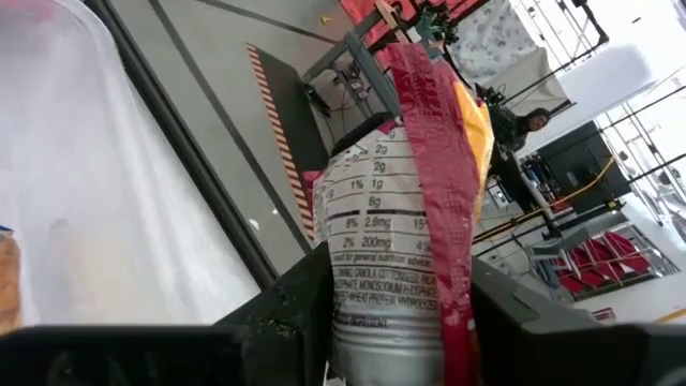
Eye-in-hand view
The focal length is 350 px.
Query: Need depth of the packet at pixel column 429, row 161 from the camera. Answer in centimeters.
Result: 8.1
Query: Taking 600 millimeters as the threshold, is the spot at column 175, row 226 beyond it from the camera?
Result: no
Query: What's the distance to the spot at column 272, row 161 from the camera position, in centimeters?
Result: 192.8
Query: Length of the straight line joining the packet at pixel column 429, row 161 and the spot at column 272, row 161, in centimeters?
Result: 190.2
